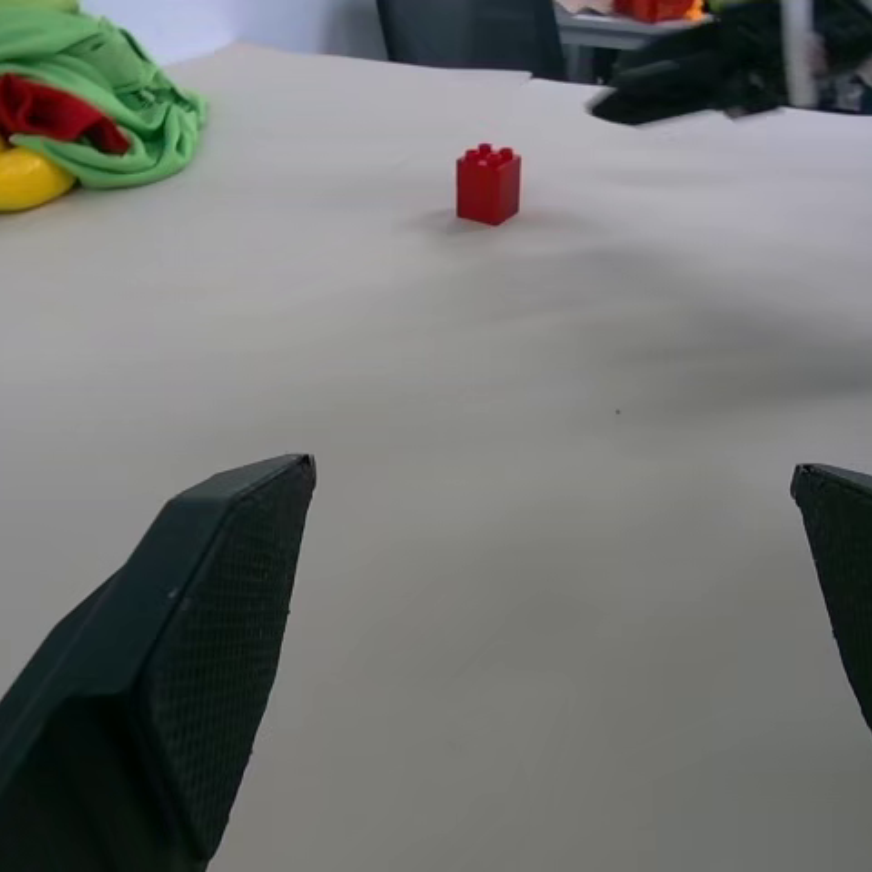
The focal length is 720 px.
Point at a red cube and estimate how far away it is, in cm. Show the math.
Location: (487, 171)
Edges: (488, 144), (488, 222)
Apparent span = 222 − 144 = 78 px
True span ≈ 4.8 cm
Depth = focal length × true span / apparent span = 720 × 4.8 / 78 = 44.3 cm
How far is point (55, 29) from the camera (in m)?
0.476
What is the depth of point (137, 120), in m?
0.508
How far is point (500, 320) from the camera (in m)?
0.361
